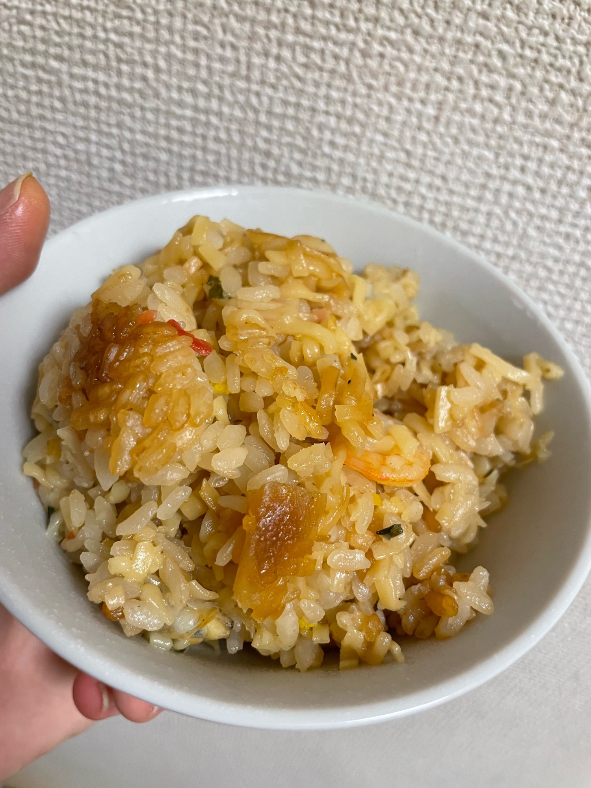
> What's the minimum gripper opening that fits around the shrimp in millimeters?
~7 mm.
> The shrimp is how far from the camera in millimeters?
~150 mm.
